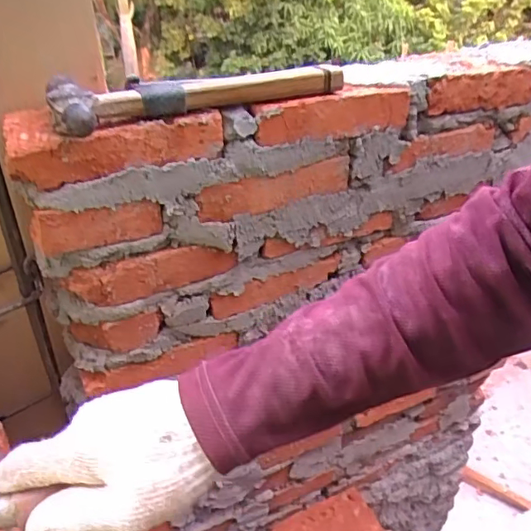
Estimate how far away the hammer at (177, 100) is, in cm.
52.2
